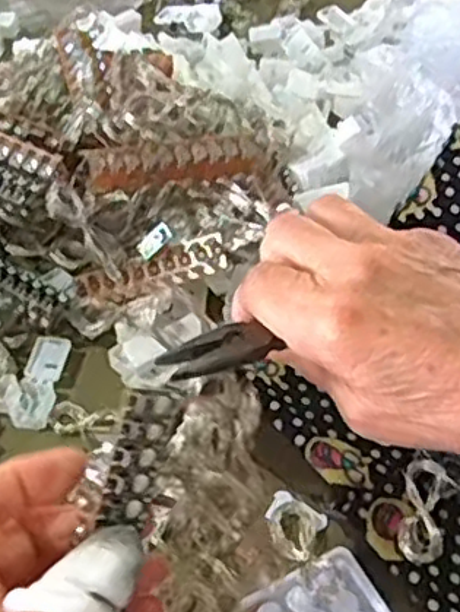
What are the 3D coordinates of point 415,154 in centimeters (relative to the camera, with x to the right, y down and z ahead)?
(11.3, -9.1, 51.0)

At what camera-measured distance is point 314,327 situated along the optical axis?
0.284 m

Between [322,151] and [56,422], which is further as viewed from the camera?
[322,151]

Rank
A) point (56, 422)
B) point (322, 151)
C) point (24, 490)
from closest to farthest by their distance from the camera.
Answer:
point (24, 490)
point (56, 422)
point (322, 151)

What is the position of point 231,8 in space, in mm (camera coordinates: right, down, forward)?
(1, -237, 689)

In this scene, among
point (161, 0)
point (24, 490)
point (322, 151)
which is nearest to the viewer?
point (24, 490)

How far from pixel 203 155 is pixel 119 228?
0.217ft

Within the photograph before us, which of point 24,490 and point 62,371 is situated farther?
point 62,371

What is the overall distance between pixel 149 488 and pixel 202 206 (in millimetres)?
243

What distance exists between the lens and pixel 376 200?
1.568 ft

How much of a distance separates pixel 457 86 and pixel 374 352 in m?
0.265

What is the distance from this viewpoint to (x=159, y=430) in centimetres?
27.7

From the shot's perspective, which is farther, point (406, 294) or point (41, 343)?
point (41, 343)

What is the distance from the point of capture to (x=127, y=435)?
267 mm

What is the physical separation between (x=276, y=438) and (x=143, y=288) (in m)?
0.117

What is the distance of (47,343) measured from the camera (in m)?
0.469

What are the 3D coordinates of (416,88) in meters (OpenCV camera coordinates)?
(0.109, -0.125, 0.493)

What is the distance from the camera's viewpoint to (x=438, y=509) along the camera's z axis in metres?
0.391

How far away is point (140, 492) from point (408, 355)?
3.99 inches

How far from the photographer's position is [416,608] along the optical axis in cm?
35.6

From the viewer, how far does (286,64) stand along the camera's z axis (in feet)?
1.979

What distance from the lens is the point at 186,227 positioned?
1.607 ft

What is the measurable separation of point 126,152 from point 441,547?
0.270 metres
